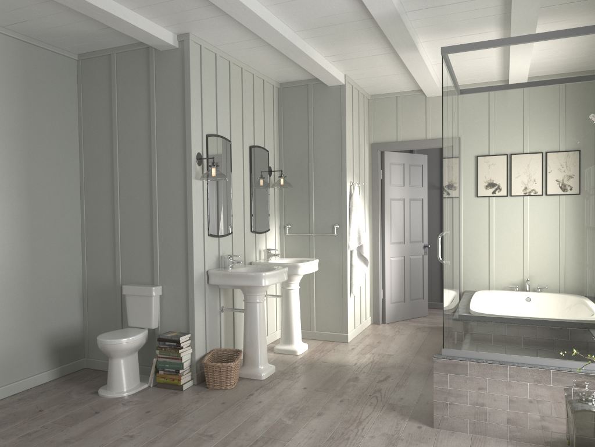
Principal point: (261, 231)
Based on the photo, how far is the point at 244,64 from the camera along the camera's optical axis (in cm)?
485

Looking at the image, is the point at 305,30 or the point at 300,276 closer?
the point at 305,30

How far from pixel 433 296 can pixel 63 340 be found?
5011 mm

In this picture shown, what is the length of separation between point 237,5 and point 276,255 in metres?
2.51

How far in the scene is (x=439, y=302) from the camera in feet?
23.7

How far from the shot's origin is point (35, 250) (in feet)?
13.6

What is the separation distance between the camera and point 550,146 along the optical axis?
2.93 meters

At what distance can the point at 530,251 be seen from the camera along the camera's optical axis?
2.99 meters

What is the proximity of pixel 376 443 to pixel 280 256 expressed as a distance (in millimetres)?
2860

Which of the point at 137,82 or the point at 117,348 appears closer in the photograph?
the point at 117,348

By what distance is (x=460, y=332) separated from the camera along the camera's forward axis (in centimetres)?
317

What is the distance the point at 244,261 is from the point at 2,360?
7.13 ft

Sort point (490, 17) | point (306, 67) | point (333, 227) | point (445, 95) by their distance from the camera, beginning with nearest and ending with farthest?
point (445, 95) < point (490, 17) < point (306, 67) < point (333, 227)

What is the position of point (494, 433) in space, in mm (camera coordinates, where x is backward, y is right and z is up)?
(-3064, 1390, -1205)

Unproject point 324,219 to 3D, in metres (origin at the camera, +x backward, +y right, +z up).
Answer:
(-5.46, 0.67, 0.13)

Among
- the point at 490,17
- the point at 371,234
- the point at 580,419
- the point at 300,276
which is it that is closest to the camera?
the point at 580,419

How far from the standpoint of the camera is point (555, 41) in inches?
114

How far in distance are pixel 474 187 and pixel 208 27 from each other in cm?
227

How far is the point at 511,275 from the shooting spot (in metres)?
3.04

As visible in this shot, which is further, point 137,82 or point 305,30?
point 137,82

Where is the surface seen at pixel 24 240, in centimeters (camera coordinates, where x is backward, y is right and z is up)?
(-403, -187, -7)

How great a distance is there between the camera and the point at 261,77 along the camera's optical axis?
5195 mm

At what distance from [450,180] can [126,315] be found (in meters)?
2.82
